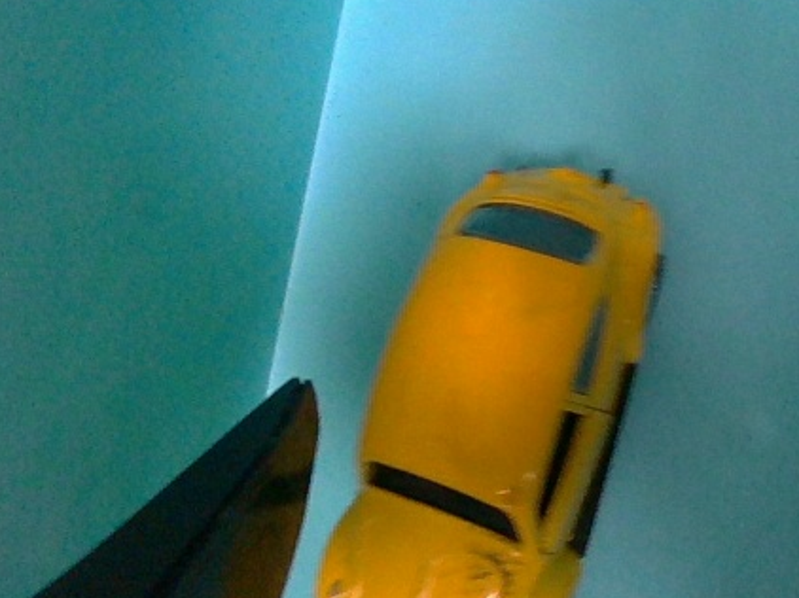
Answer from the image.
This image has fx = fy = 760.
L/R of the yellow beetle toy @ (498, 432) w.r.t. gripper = Left
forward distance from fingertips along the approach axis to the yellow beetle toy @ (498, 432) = 0.4 inches
